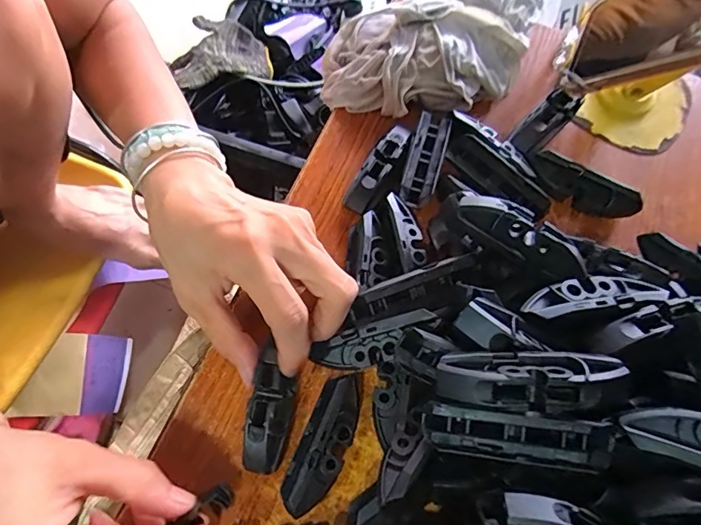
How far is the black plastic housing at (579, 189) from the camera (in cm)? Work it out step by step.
Endpoints: (529, 158), (641, 210)
Real span ≈ 7.9 cm
Span in pixels = √((641 - 529)² + (210 - 158)²) = 123 px
Focal length ≈ 460 px
Depth = focal length × real span / span in pixels = 460 × 7.9 / 123 = 29.5 cm
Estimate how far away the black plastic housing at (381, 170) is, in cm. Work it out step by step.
Endpoints: (406, 128), (355, 213)
Real span ≈ 6.3 cm
Span in pixels = √((406 - 355)² + (213 - 128)²) = 99 px
Depth = focal length × real span / span in pixels = 460 × 6.3 / 99 = 29.3 cm
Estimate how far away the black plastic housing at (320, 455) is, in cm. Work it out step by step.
Endpoints: (357, 373), (294, 518)
Real span ≈ 8.0 cm
Span in pixels = √((357 - 294)² + (518 - 373)²) = 158 px
Depth = focal length × real span / span in pixels = 460 × 8.0 / 158 = 23.3 cm
